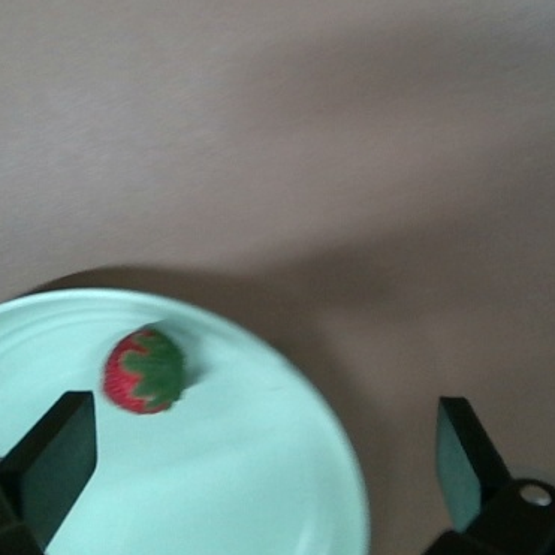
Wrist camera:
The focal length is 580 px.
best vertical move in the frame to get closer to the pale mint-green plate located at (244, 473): down
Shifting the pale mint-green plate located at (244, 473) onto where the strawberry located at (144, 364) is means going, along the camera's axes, 32 mm left, 55 mm up and 34 mm back.
